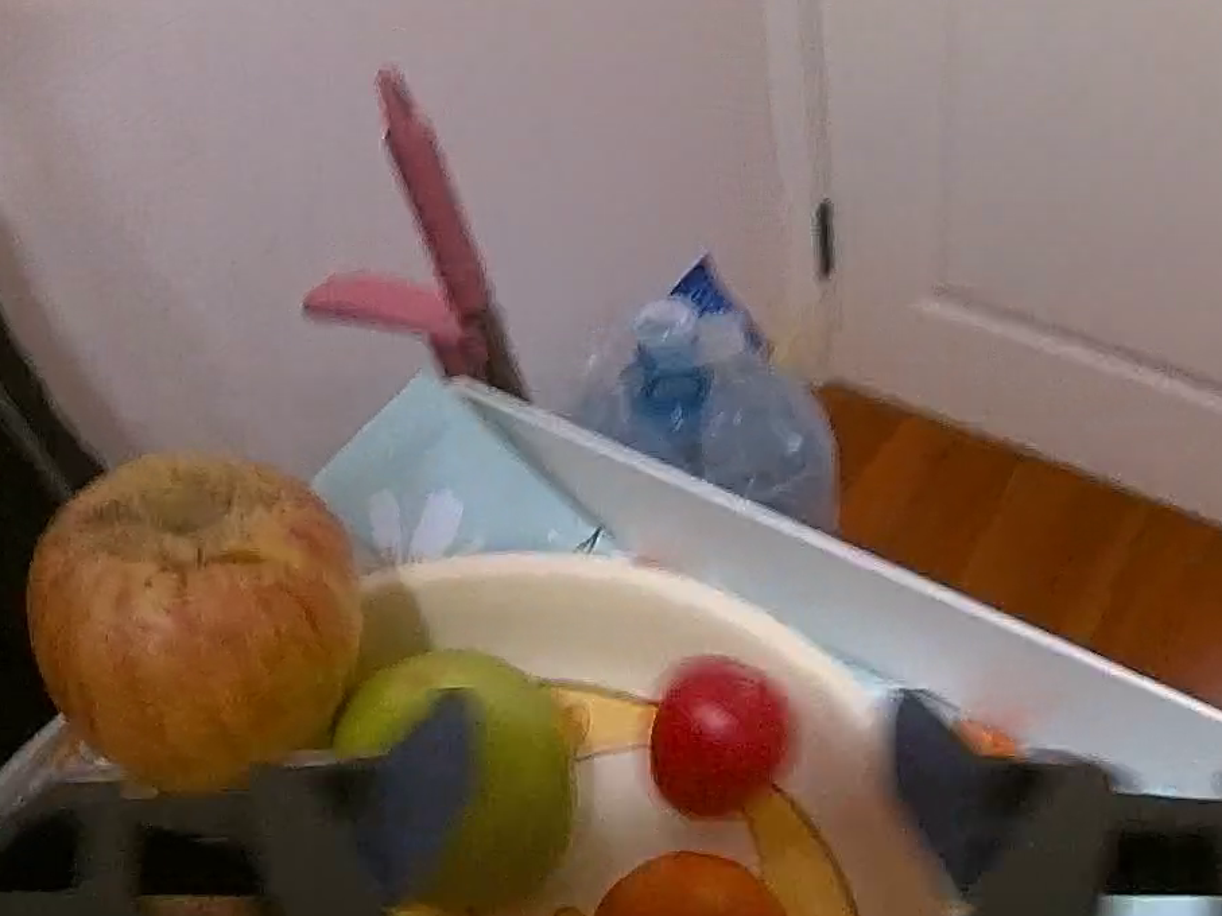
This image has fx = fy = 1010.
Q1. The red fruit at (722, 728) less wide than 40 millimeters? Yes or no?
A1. Yes.

